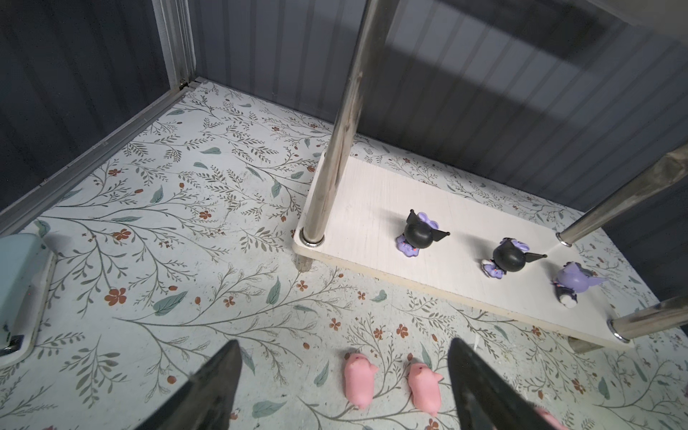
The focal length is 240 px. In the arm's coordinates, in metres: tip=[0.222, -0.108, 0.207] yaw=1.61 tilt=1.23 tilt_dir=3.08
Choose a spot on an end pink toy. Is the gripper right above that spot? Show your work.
End pink toy: at (359, 371)
Where the gripper would land: (284, 415)
Error right in the image ≈ 0.069 m
Error up in the image ≈ 0.033 m
Image right, in the arm's axes = (cos(yaw), sin(yaw)) = (cos(1.61), sin(1.61)) = (-0.039, 0.999)
Image up, in the arm's axes = (-sin(yaw), cos(yaw)) = (-0.999, -0.039)
Move = error right × image right + error up × image up = 0.069 × (-0.039, 0.999) + 0.033 × (-0.999, -0.039) = (-0.036, 0.068) m
Goal = tip + move = (0.222, -0.108) + (-0.036, 0.068) = (0.186, -0.040) m
Length of the move = √((-0.036)² + 0.068²) = 0.077 m
Lined up (within 0.02 m)? 0.077 ≥ 0.02, so no
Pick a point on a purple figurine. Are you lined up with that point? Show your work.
Purple figurine: at (574, 280)
Where the gripper would land: (284, 415)
Error right in the image ≈ 0.375 m
Error up in the image ≈ 0.139 m
Image right, in the arm's axes = (cos(yaw), sin(yaw)) = (cos(1.61), sin(1.61)) = (-0.039, 0.999)
Image up, in the arm's axes = (-sin(yaw), cos(yaw)) = (-0.999, -0.039)
Move = error right × image right + error up × image up = 0.375 × (-0.039, 0.999) + 0.139 × (-0.999, -0.039) = (-0.153, 0.369) m
Goal = tip + move = (0.222, -0.108) + (-0.153, 0.369) = (0.069, 0.261) m
Length of the move = √((-0.153)² + 0.369²) = 0.399 m
Lined up (within 0.02 m)? 0.399 ≥ 0.02, so no
